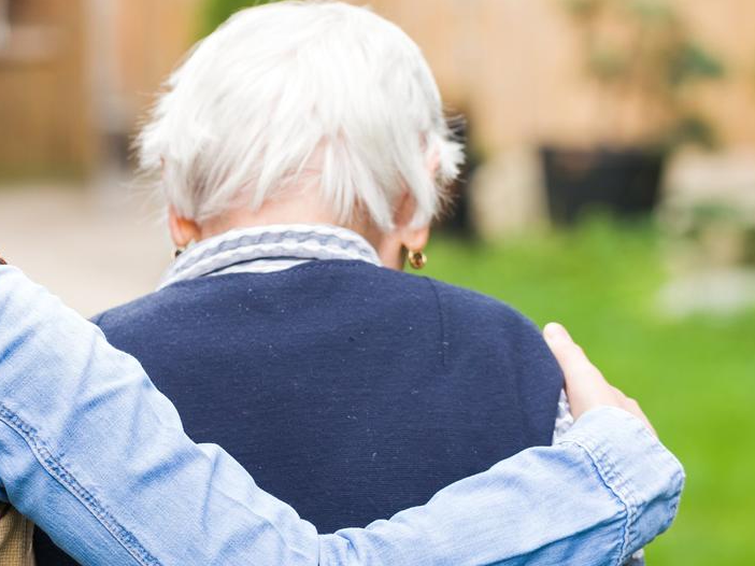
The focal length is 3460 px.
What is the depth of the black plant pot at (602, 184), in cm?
851.6
